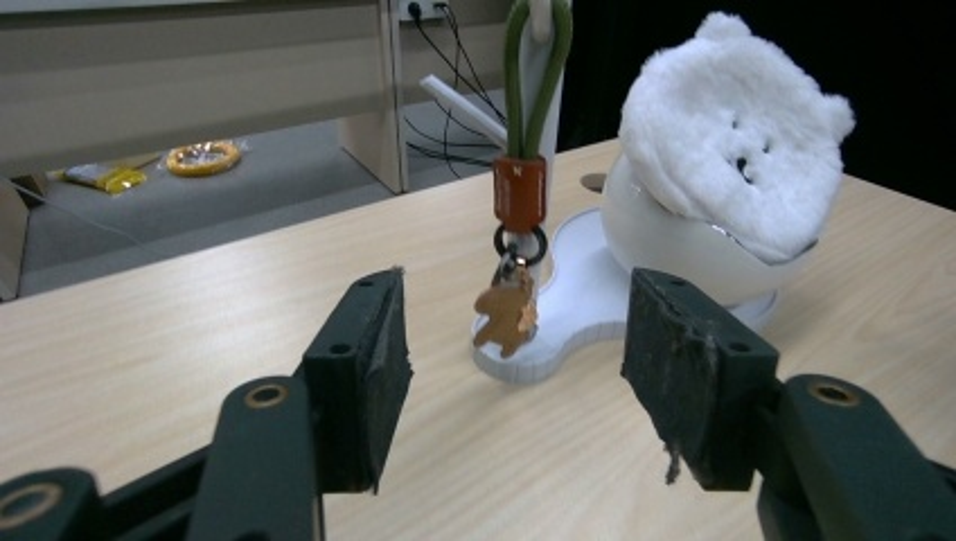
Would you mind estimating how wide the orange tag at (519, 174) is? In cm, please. 2.3
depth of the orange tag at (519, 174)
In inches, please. 8.6
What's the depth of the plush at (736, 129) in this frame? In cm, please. 28.6
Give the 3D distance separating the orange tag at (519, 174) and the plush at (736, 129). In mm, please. 155
